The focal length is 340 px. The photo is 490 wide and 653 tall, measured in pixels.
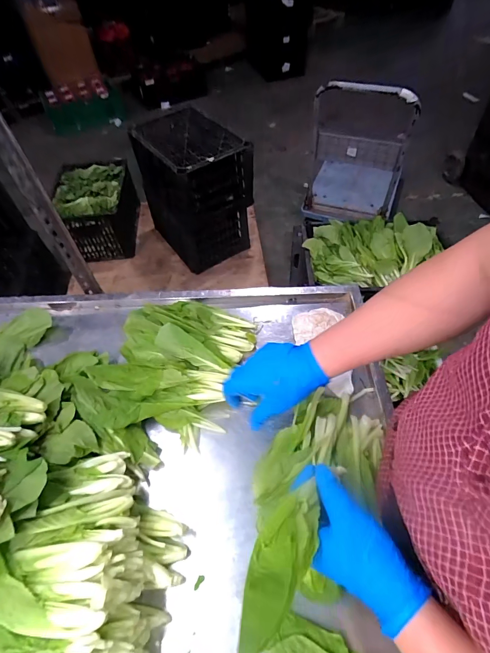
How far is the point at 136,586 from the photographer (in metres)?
0.38

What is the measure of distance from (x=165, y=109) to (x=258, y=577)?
2660 mm

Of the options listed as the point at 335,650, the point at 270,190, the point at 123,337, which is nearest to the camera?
the point at 335,650

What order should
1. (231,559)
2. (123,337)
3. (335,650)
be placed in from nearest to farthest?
(335,650) → (231,559) → (123,337)

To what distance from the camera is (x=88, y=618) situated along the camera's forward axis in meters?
0.31

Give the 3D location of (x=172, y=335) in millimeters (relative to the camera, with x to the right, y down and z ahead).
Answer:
(-121, 15, 567)

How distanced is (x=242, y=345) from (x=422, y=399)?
12.46 inches

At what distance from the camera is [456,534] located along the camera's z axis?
24.1cm

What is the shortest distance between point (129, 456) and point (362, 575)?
322 millimetres

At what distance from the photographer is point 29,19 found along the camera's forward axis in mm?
1842

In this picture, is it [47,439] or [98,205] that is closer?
[47,439]

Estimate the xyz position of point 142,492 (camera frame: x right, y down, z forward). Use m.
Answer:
(-0.150, 0.243, 0.499)

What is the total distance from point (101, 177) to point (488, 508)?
5.454ft

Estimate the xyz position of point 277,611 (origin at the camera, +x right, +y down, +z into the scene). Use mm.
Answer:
(23, 197, 236)

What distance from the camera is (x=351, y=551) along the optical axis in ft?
1.03

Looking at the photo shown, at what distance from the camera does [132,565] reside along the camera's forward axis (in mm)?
385

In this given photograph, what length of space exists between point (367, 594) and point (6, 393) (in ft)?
1.67

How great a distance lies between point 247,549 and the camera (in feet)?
1.47

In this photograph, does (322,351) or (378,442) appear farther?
(378,442)

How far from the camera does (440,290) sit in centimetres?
37.4

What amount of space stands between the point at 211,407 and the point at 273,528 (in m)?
0.26

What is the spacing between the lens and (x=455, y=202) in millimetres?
1807

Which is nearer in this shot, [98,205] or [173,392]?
[173,392]
